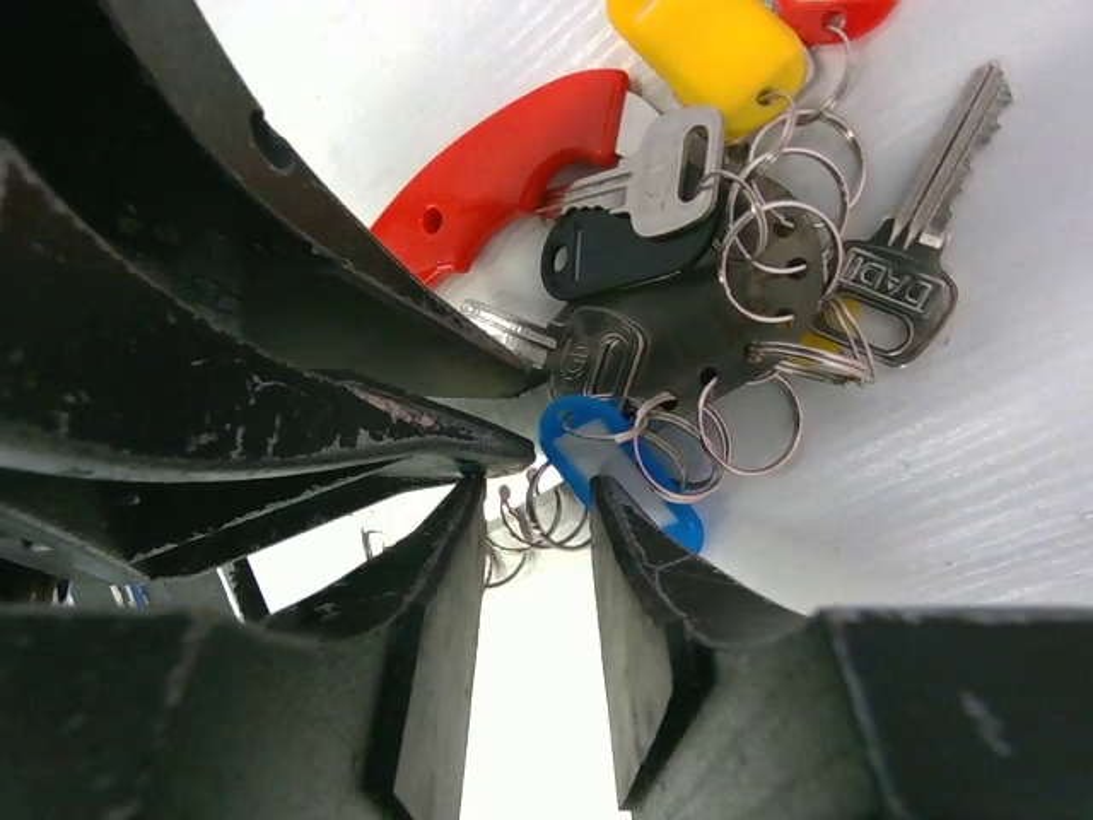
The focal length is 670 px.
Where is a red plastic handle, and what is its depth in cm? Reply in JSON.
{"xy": [487, 180], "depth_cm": 15.7}
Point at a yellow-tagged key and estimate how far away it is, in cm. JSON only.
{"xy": [723, 52], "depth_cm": 12.3}
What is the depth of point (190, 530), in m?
0.109
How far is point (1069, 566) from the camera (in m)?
0.116
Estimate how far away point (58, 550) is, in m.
0.084
